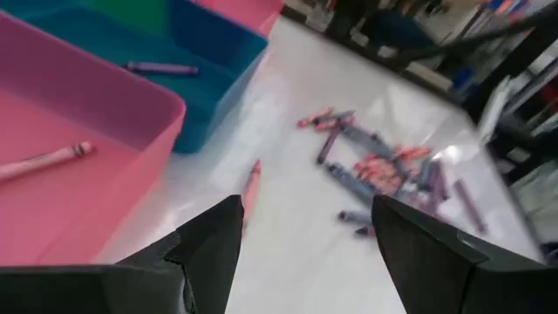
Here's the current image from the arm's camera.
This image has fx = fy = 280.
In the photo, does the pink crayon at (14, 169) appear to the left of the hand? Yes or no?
yes

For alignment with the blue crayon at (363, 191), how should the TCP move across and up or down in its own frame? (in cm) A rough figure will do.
right 8 cm / down 9 cm

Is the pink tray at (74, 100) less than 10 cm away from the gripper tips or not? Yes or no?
no

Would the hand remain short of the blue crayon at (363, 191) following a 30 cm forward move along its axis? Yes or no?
no

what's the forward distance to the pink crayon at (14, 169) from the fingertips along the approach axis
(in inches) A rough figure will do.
about 3 in

